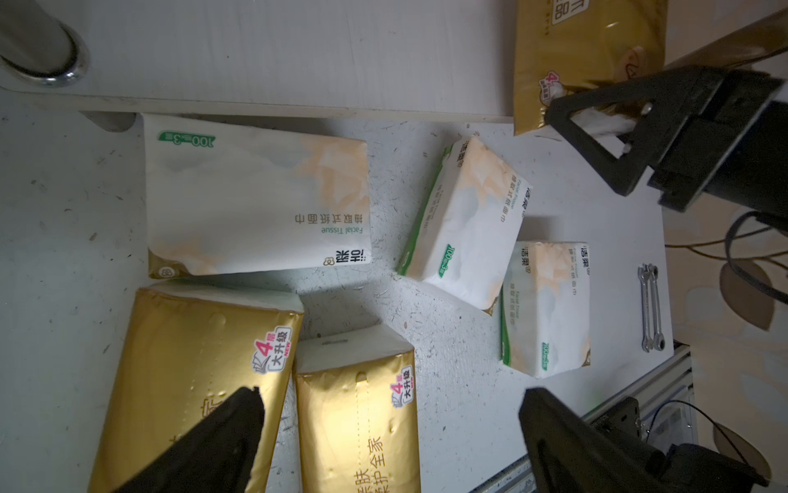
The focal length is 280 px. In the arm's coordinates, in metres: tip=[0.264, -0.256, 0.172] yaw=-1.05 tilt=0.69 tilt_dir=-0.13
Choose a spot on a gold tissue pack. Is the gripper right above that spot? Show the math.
Gold tissue pack: pixel (354, 368)
Going straight down, the gripper lands at: (310, 319)
Error right in the image ~ 0.016 m
Error up in the image ~ -0.020 m
Image right, in the arm's axes = (cos(yaw), sin(yaw)) = (cos(-1.05), sin(-1.05)) = (0.498, -0.867)
Image up, in the arm's axes = (-sin(yaw), cos(yaw)) = (0.867, 0.498)
Move = error right * image right + error up * image up = 0.016 * (0.498, -0.867) + (-0.020) * (0.867, 0.498) = (-0.009, -0.024) m
Target = tip + move = (0.264, -0.256) + (-0.009, -0.024) = (0.255, -0.280) m
Distance to move = sqrt((-0.009)**2 + (-0.024)**2) = 0.026 m
Lined up (within 0.02 m)? 0.026 >= 0.02, so no
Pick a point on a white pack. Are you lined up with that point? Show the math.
White pack: pixel (258, 197)
Going straight down, the gripper lands at: (310, 319)
Error right in the image ~ -0.043 m
Error up in the image ~ 0.084 m
Image right, in the arm's axes = (cos(yaw), sin(yaw)) = (cos(-1.05), sin(-1.05)) = (0.498, -0.867)
Image up, in the arm's axes = (-sin(yaw), cos(yaw)) = (0.867, 0.498)
Move = error right * image right + error up * image up = -0.043 * (0.498, -0.867) + 0.084 * (0.867, 0.498) = (0.051, 0.079) m
Target = tip + move = (0.264, -0.256) + (0.051, 0.079) = (0.315, -0.177) m
Distance to move = sqrt(0.051**2 + 0.079**2) = 0.094 m
Lined up (within 0.02 m)? 0.094 >= 0.02, so no
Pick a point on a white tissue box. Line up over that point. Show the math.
White tissue box: pixel (546, 293)
Going straight down, the gripper lands at: (310, 319)
Error right in the image ~ 0.225 m
Error up in the image ~ 0.016 m
Image right, in the arm's axes = (cos(yaw), sin(yaw)) = (cos(-1.05), sin(-1.05)) = (0.498, -0.867)
Image up, in the arm's axes = (-sin(yaw), cos(yaw)) = (0.867, 0.498)
Move = error right * image right + error up * image up = 0.225 * (0.498, -0.867) + 0.016 * (0.867, 0.498) = (0.126, -0.187) m
Target = tip + move = (0.264, -0.256) + (0.126, -0.187) = (0.390, -0.443) m
Distance to move = sqrt(0.126**2 + (-0.187)**2) = 0.225 m
Lined up before moving (within 0.02 m)? 0.225 >= 0.02, so no
